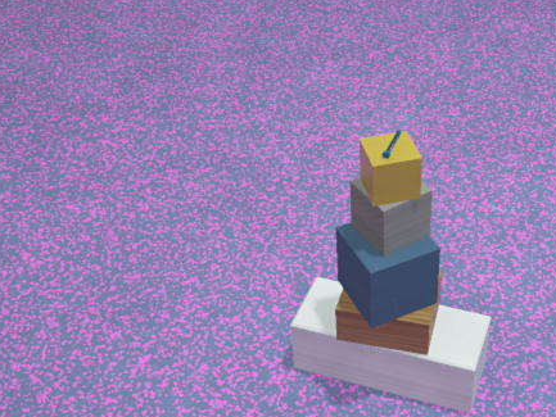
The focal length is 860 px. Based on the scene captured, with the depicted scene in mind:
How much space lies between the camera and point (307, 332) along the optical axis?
610mm

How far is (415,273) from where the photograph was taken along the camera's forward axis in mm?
546

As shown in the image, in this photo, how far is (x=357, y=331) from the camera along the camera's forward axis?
0.58 m

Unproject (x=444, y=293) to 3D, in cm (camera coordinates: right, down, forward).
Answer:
(13.6, 6.9, 69.0)

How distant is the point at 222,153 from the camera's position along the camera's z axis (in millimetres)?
868

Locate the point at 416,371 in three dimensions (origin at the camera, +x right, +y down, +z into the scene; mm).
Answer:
(96, 113, 589)

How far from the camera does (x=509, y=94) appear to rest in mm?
918

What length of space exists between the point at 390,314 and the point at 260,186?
0.29 m

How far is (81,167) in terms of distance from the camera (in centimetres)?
86.6

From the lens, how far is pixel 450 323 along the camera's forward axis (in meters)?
0.60

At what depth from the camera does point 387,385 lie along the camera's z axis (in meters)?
0.61

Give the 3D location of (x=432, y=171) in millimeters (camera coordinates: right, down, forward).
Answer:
(149, -36, 819)

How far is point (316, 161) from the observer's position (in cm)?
84.6
